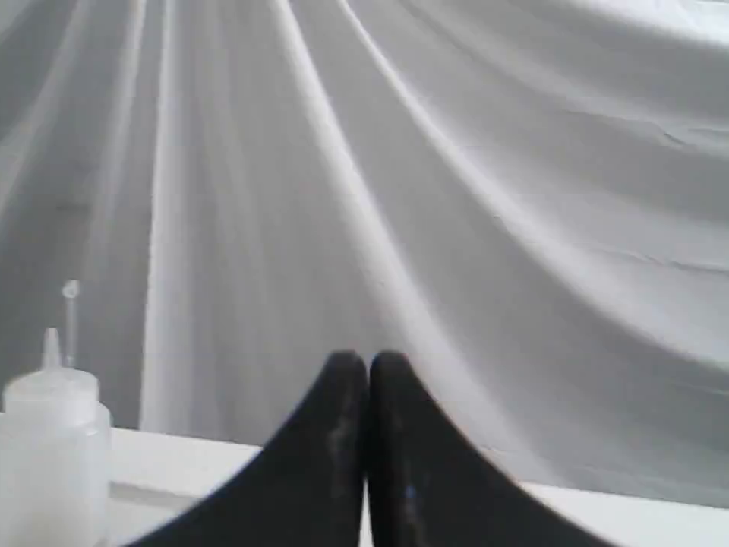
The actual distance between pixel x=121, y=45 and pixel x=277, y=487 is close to 858 millimeters.
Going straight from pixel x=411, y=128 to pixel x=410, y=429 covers 734 millimeters.
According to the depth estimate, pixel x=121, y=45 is 825 millimeters from the camera.
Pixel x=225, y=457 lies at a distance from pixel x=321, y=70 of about 451 millimeters.
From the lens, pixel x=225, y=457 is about 720 millimeters away.
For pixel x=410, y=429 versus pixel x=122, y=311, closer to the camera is pixel x=410, y=429.
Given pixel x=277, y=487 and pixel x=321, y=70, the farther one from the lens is pixel x=321, y=70.
